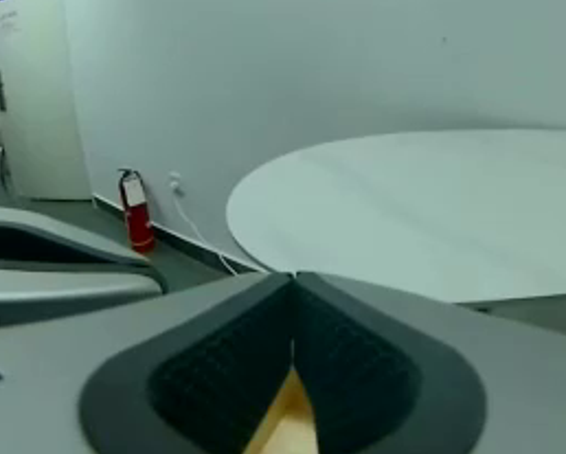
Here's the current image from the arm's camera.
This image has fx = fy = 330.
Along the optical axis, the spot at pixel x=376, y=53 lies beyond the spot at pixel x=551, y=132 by 18 cm.
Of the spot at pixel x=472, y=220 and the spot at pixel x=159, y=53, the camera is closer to the spot at pixel x=472, y=220.
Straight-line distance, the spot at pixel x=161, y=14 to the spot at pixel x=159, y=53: 18 cm.
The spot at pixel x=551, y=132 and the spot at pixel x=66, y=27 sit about 288 cm from each other.
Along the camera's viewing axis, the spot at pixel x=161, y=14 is 120 cm out.
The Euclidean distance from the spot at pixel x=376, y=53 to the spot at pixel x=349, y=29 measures 10 cm.
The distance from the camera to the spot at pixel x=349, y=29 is 76 cm.
